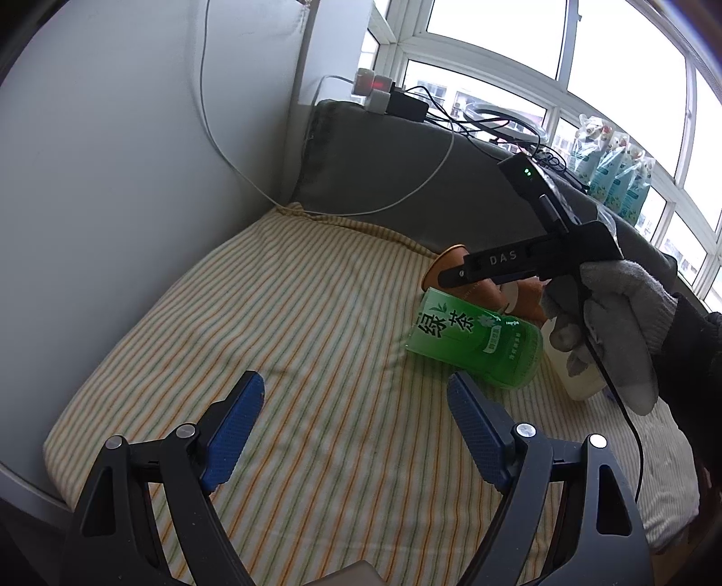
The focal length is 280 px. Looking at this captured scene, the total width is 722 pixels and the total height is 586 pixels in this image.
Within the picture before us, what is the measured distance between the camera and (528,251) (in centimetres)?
17.8

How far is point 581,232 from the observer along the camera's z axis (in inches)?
5.56

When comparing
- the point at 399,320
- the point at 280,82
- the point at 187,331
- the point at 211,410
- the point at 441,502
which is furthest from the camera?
the point at 280,82

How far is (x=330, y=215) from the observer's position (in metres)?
0.453

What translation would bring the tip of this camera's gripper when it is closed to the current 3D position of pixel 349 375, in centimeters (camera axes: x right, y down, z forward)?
(-0.5, 2.5, 8.2)

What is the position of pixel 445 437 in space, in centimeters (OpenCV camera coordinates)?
(6.7, 10.2, 18.1)

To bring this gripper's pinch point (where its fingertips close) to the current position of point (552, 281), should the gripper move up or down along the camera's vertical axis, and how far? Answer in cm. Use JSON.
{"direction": "up", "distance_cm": 5.0}

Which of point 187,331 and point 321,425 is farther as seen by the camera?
point 187,331

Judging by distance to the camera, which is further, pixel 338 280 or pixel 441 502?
pixel 338 280

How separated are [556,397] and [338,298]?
0.263 m

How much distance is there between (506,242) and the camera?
411 mm

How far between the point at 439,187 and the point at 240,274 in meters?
0.316

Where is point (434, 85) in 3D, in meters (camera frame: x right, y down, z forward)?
(0.328, -0.896, 0.875)

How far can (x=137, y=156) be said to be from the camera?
0.576 feet

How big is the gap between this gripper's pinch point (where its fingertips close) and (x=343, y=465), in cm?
7.4

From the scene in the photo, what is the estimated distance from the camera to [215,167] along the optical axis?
0.299 m

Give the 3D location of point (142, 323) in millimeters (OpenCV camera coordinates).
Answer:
(-198, 22, 202)

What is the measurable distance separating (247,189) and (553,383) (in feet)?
1.634

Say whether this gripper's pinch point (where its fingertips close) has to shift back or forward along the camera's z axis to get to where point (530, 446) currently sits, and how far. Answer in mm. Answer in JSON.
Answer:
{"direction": "back", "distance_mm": 70}

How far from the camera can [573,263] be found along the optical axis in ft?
0.492

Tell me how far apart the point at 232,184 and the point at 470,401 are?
0.397 metres

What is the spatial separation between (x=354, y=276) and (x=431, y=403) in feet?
0.565

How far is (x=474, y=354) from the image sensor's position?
20.5 cm

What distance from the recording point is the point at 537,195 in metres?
0.168

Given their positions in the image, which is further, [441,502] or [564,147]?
[564,147]

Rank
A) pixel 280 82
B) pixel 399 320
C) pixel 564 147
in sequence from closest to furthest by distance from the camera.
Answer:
pixel 399 320 < pixel 280 82 < pixel 564 147

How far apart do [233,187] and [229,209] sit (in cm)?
3.4
